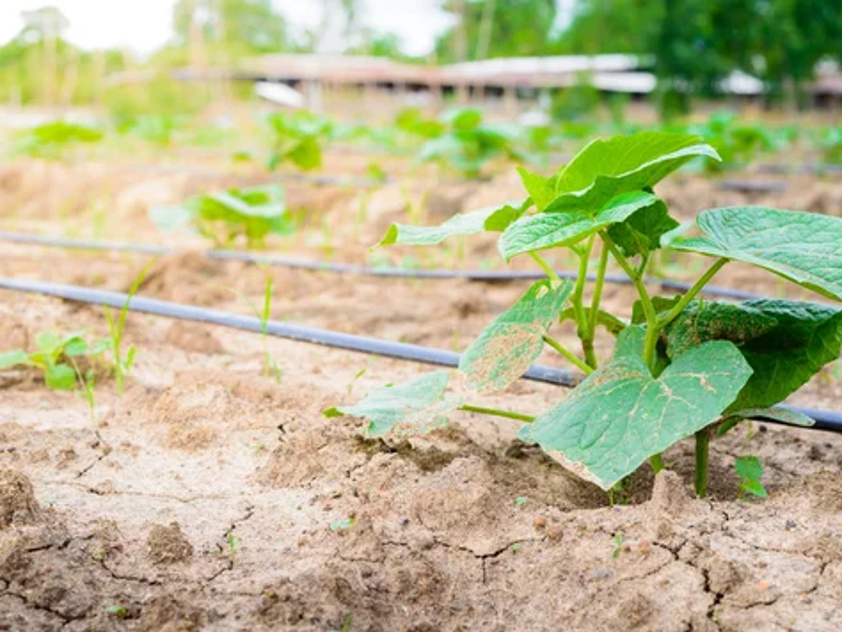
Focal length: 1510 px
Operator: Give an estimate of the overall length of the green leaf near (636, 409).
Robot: 13 centimetres.
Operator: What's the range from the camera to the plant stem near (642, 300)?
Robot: 95 centimetres.
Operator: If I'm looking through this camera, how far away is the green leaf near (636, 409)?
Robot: 88 centimetres.
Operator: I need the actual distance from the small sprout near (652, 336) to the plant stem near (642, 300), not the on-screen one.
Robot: 2 centimetres.
